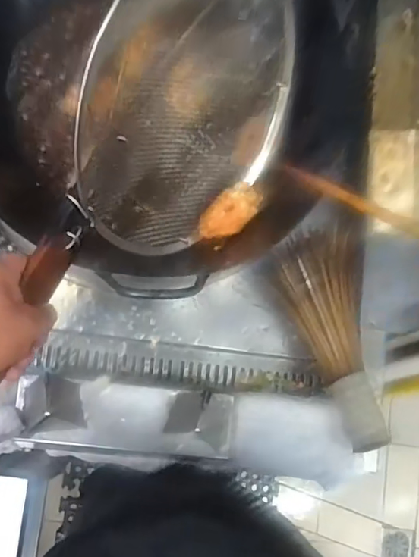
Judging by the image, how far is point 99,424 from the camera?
567mm

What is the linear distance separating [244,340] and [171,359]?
10.9 cm

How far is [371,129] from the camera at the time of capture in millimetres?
725

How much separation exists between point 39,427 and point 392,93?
2.073 feet

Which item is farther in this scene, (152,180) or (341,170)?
(341,170)

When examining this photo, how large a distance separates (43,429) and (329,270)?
40.7 cm

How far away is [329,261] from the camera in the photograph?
67.2 centimetres

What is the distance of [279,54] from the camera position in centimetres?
57.1

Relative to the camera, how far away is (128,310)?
0.70 meters

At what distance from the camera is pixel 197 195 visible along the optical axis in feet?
1.98

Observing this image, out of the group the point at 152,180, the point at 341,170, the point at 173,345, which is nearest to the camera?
the point at 152,180

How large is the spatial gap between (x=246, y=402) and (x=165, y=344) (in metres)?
0.15

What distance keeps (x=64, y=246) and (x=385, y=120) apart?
49.4 centimetres

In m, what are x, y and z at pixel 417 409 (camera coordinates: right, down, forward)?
(0.621, 0.402, 1.461)

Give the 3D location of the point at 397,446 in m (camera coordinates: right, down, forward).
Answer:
(0.593, 0.539, 1.514)

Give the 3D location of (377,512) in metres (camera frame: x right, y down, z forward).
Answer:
(0.515, 0.719, 1.418)

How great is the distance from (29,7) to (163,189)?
265mm

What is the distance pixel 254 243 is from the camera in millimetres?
580

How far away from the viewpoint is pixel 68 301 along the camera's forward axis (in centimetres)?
68.3

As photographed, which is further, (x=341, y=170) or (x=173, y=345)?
(x=341, y=170)

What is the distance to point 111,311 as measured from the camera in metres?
0.69

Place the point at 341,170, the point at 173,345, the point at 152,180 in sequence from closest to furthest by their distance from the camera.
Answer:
the point at 152,180 → the point at 173,345 → the point at 341,170
